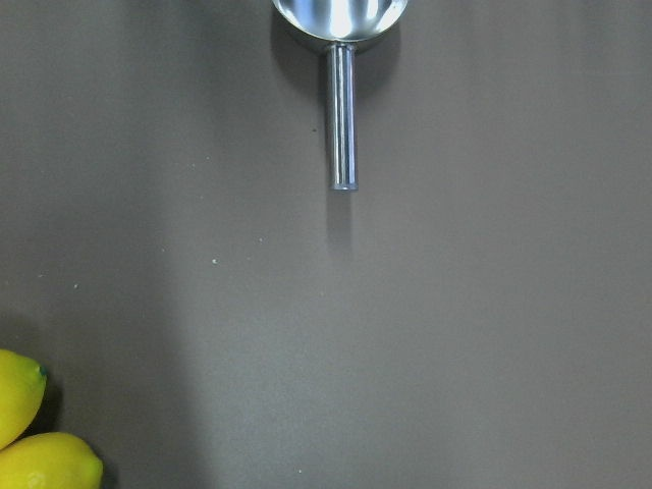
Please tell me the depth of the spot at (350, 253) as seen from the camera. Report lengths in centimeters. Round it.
36 centimeters
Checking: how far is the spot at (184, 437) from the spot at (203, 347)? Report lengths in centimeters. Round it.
7 centimeters
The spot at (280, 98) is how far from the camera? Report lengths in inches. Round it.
14 inches
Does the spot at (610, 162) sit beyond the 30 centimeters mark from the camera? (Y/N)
Y
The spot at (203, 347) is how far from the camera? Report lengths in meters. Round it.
0.35 meters
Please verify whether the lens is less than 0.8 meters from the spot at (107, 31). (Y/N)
Y
